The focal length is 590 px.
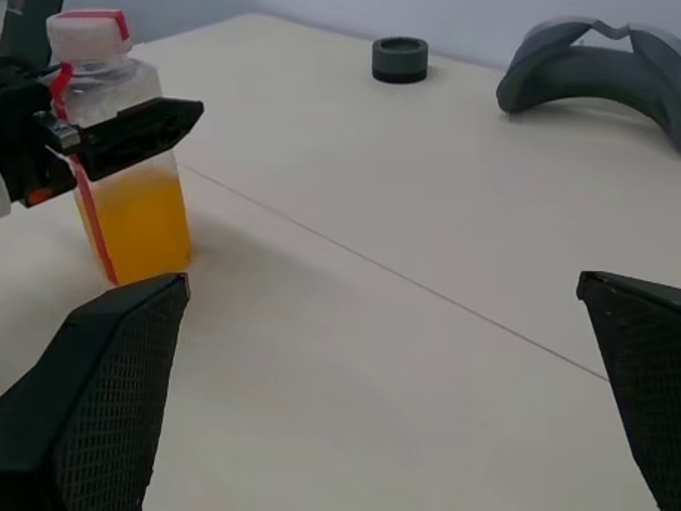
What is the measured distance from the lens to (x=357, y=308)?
1.146 ft

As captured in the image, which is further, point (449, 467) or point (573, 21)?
point (573, 21)

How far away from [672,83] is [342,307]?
0.335m

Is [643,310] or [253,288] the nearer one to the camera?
[643,310]

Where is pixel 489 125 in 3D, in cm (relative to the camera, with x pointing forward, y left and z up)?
(55.5, -14.2, 12.5)

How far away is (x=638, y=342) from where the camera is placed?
3.41 inches

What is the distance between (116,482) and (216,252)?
336mm

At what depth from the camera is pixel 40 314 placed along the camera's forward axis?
0.347 metres

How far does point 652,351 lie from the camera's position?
0.083m

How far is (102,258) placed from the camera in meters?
0.346

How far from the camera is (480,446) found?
0.270 meters

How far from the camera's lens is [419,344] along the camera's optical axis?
0.325 meters

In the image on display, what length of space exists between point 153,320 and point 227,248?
1.058 ft

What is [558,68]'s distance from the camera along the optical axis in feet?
1.770

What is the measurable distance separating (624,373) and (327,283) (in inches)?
11.15

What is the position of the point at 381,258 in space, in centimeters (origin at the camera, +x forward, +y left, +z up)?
(38.9, -2.7, -0.2)

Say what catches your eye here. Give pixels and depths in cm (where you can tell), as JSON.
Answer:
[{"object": "small clear squarish plastic bottle", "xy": [132, 174]}, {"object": "translucent orange drink", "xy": [142, 222], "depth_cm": 33.8}]
